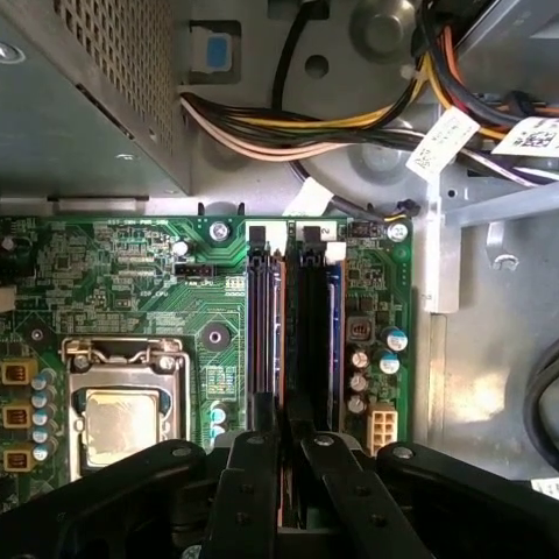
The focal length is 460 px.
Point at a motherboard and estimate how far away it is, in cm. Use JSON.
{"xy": [47, 346], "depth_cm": 19.3}
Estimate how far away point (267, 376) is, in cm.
17.1
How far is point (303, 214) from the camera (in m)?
0.191
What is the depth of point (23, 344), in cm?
19.3
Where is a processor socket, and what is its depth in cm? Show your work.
Pixel: (121, 418)
Edges: (85, 428), (160, 428)
Apparent size = 160 - 85 = 75 px
Physical size ~ 3.1 cm
Distance from the camera = focal length * physical size / apparent size = 460 * 3.1 / 75 = 19.0 cm
